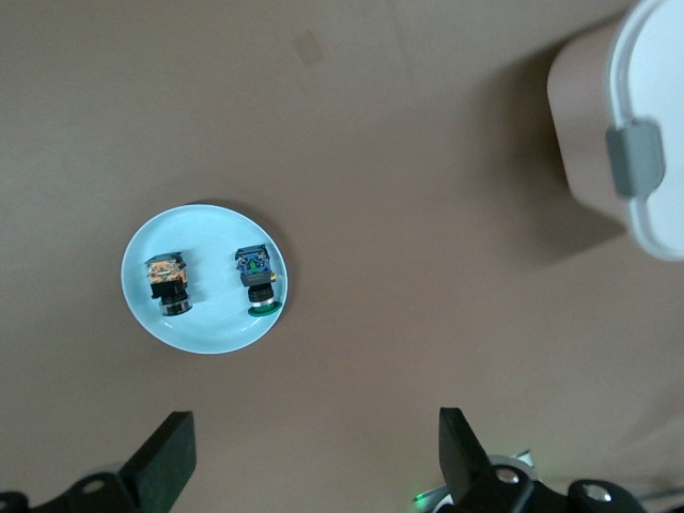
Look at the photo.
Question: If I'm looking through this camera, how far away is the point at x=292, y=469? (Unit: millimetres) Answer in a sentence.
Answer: In camera coordinates, the point at x=292, y=469 has a depth of 595mm.

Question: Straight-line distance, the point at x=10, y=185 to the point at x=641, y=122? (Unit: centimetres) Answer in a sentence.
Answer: Taking depth into account, the point at x=10, y=185 and the point at x=641, y=122 are 60.3cm apart.

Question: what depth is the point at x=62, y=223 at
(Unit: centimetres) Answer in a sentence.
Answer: The camera is separated from the point at x=62, y=223 by 45.1cm.

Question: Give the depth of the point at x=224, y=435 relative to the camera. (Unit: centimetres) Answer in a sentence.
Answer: Measured from the camera, the point at x=224, y=435 is 56.3cm away.

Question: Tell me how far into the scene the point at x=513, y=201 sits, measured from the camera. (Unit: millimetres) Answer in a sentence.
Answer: Looking through the camera, the point at x=513, y=201 is about 504mm away.

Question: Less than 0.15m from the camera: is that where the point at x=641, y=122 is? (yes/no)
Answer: no

